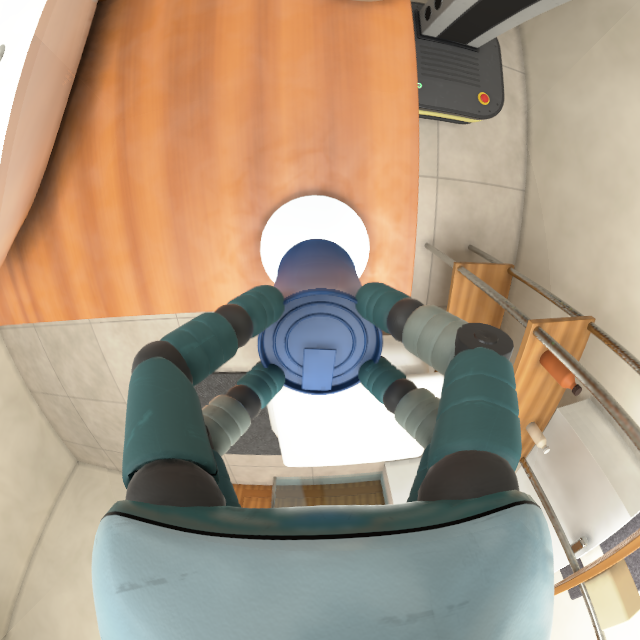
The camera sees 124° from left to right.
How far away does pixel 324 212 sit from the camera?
0.31 metres

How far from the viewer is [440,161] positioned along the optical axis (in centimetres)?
102.0

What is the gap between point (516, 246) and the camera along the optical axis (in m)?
1.19

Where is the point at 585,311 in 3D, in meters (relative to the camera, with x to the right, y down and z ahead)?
(0.994, -0.032, 0.787)

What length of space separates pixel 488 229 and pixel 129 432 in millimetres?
1442

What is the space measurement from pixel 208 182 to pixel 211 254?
0.288ft

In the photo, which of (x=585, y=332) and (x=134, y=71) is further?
(x=585, y=332)

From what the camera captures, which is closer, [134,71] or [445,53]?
[134,71]

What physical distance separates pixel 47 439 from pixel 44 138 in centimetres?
288.5

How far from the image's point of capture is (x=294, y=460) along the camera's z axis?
0.99m

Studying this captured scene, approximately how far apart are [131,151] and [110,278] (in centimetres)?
17.8

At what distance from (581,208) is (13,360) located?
11.760 feet

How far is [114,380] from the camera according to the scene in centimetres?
149.9

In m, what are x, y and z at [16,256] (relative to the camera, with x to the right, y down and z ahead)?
(-0.524, -0.110, 0.306)

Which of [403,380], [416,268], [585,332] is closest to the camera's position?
[403,380]

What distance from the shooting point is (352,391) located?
84.0 cm

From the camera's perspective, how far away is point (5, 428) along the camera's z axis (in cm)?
122.0

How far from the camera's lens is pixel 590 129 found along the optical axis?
57.0cm

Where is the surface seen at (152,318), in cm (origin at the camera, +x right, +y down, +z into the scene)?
(-83.8, -0.7, 131.2)

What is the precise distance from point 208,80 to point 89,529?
288.6cm

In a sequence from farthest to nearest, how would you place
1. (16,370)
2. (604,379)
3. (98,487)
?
1. (98,487)
2. (16,370)
3. (604,379)

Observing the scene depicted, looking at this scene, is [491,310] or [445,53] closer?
[445,53]

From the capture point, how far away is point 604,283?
2.232ft
